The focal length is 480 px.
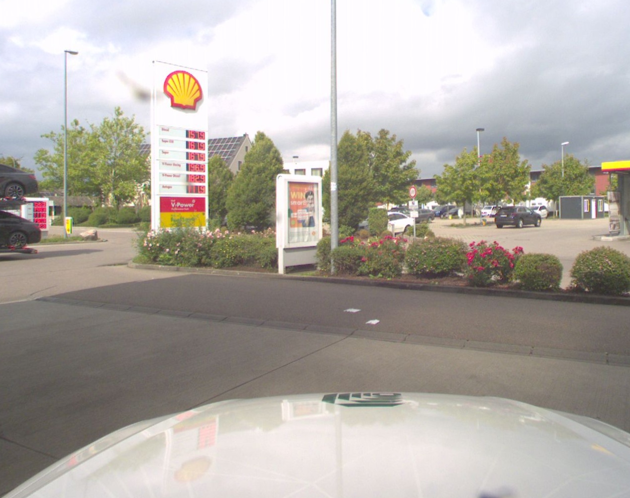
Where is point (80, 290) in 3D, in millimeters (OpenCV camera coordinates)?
(-5146, 878, 11350)

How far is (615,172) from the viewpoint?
21867 mm

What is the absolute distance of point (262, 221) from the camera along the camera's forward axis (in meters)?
33.0

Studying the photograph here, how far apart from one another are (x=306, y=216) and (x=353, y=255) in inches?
104

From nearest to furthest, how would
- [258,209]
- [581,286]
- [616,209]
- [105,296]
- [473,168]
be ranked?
[581,286] < [105,296] < [616,209] < [258,209] < [473,168]

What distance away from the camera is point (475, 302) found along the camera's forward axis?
816cm

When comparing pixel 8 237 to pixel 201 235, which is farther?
pixel 8 237

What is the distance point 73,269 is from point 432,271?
12139 mm

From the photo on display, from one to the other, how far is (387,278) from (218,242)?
568 cm

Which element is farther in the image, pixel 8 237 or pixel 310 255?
pixel 8 237

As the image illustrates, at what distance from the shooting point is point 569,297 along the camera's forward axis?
8.00m

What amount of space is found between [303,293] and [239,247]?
16.2ft

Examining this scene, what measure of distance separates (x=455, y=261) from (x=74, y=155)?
7218 centimetres

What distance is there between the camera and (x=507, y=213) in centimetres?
3427

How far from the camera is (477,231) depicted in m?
31.4

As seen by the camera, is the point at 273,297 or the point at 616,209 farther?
the point at 616,209

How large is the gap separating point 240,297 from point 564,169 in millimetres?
52720

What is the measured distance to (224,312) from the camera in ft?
26.6

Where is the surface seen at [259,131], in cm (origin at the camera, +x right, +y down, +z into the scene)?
(-383, -830, 3433)

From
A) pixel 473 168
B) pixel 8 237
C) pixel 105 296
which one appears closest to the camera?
pixel 105 296

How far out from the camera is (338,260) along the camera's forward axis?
461 inches

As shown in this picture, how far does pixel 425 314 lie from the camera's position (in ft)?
24.0

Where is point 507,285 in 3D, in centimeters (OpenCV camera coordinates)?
(373, 70, 911)
